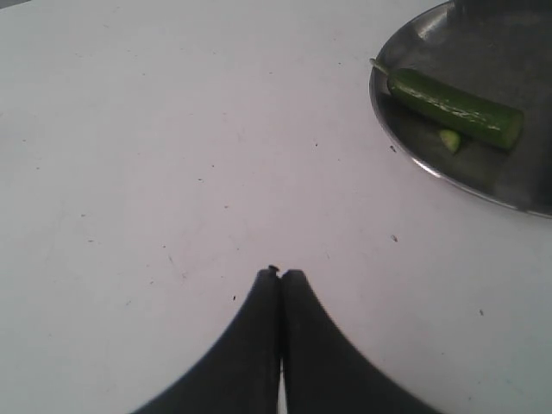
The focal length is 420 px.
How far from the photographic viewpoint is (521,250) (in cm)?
22.8

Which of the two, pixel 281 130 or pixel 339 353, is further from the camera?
pixel 281 130

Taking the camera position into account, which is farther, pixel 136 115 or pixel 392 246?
pixel 136 115

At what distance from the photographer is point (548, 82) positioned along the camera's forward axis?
31.2 cm

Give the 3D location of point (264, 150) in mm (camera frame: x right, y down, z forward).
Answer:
(-8, -28, 317)

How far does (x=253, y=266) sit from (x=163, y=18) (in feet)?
1.242

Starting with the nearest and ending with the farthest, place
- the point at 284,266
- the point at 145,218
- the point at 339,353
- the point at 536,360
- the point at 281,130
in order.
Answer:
the point at 339,353, the point at 536,360, the point at 284,266, the point at 145,218, the point at 281,130

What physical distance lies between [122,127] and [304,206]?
18.9cm

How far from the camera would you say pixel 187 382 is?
0.067m

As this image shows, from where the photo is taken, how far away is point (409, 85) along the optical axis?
0.981 feet

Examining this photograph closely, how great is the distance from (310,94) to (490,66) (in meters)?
0.142

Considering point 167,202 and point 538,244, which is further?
point 167,202

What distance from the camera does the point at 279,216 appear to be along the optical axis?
0.271 metres

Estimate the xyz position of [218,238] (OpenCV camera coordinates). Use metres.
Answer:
(-0.035, 0.032, 0.266)

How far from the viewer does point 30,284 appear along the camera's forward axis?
0.265 meters

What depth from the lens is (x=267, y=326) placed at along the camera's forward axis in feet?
0.280

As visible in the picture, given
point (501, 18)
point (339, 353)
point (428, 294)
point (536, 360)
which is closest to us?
point (339, 353)

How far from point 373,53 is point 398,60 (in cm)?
3.4

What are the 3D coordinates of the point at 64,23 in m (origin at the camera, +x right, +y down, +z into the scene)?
(-0.265, -0.207, 0.541)

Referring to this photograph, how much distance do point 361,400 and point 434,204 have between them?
0.214 m

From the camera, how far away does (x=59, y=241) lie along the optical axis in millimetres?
286

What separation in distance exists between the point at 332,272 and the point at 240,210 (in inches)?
3.04

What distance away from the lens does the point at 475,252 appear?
0.759ft
